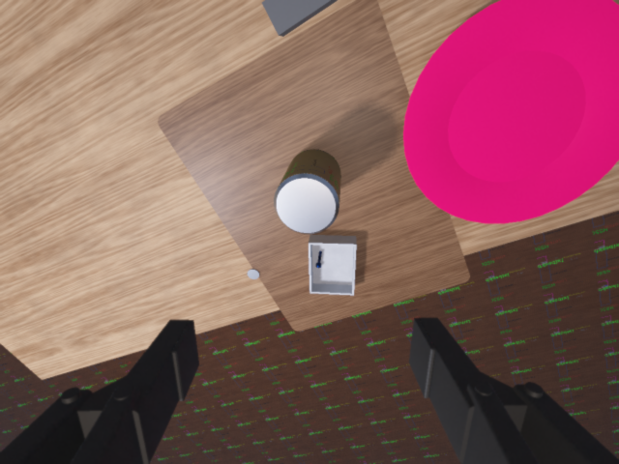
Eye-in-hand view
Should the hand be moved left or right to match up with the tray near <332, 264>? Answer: Right, I think.
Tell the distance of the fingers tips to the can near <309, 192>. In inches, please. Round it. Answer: 9 inches, roughly.
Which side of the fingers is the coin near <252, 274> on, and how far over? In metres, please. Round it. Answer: That's 0.09 metres to the left.
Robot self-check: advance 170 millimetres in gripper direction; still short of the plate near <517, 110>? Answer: Yes.
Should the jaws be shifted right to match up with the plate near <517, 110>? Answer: Yes.
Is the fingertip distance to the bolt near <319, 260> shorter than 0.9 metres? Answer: Yes.
